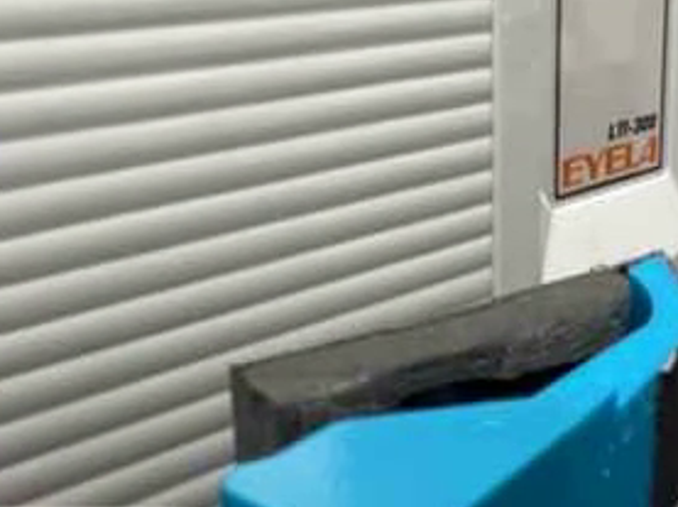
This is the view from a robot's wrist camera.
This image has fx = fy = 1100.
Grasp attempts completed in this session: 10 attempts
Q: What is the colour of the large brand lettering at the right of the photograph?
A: The large brand lettering is orange.
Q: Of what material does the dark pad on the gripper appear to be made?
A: The dark pad appears to be made of foam.
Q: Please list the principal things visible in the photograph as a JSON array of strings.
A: ["ribbed panel", "label panel with printed text", "gripper finger", "gripper pad"]
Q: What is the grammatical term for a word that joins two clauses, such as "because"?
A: A conjunction
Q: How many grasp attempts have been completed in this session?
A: 10 attempts
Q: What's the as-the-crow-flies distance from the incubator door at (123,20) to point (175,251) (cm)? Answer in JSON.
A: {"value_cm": 3.9}
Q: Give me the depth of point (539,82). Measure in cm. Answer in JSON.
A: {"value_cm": 23.0}
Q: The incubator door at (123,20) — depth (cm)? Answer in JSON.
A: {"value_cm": 17.7}
